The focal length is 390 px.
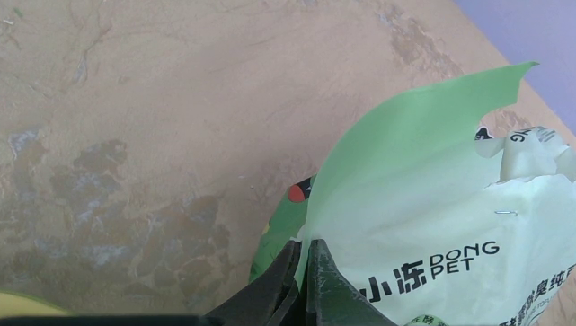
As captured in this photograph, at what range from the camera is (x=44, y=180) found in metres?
0.29

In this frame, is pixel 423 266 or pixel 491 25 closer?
pixel 423 266

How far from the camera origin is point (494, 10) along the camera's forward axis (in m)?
0.57

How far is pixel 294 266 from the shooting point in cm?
10.9

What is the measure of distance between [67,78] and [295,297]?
30.9 centimetres

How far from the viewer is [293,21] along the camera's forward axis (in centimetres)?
43.6

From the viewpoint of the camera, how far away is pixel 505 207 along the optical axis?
156 mm

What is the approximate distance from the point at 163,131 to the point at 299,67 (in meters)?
0.16

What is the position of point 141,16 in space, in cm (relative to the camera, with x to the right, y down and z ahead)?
(-13.0, -13.1, 36.9)

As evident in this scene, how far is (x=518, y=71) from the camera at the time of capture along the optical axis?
12.9 cm

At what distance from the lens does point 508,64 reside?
574 mm

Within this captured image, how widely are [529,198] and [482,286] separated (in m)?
0.05

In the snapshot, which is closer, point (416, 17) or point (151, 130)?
point (151, 130)

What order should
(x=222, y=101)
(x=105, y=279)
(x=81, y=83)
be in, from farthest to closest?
(x=222, y=101) > (x=81, y=83) > (x=105, y=279)

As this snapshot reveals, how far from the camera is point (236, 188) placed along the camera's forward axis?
340 millimetres

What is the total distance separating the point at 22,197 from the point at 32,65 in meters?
0.10

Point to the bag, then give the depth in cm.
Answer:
(445, 198), 15.4 cm

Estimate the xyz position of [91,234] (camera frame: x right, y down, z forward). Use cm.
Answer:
(-13.9, 5.2, 28.8)
